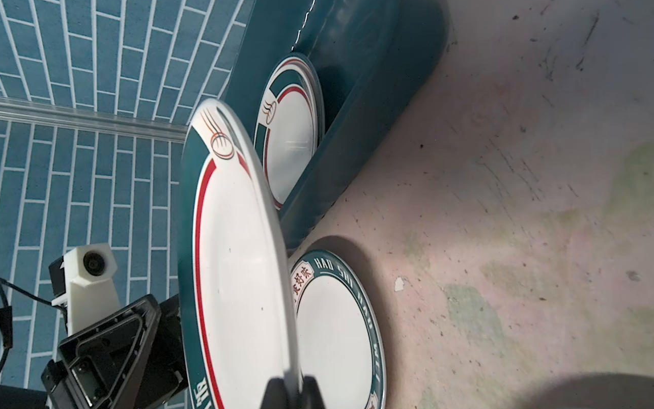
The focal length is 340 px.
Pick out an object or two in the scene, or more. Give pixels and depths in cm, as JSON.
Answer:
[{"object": "counter", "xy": [532, 195], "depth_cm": 21.5}, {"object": "lettered plate", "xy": [336, 333], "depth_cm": 36.6}]

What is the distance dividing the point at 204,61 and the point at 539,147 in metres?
0.61

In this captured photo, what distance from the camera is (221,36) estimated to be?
591mm

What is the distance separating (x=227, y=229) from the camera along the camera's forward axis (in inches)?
7.40

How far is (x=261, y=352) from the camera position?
6.08 inches

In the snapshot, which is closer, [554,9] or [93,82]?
[554,9]

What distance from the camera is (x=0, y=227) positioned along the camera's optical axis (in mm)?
607

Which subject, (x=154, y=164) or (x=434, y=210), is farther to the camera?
(x=154, y=164)

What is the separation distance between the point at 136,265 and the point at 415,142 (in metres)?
0.69

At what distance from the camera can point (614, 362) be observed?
182 mm

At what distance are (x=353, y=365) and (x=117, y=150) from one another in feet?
2.39

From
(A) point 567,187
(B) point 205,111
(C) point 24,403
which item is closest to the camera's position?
(B) point 205,111

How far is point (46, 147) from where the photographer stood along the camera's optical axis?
26.94 inches

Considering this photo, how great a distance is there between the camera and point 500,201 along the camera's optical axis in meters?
0.23

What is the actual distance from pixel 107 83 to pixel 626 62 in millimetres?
780

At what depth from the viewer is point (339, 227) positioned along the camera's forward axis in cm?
36.8

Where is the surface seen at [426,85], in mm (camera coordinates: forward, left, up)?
(280, -76, 87)

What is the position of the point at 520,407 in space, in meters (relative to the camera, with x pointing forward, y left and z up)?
(0.215, -0.110, -0.110)
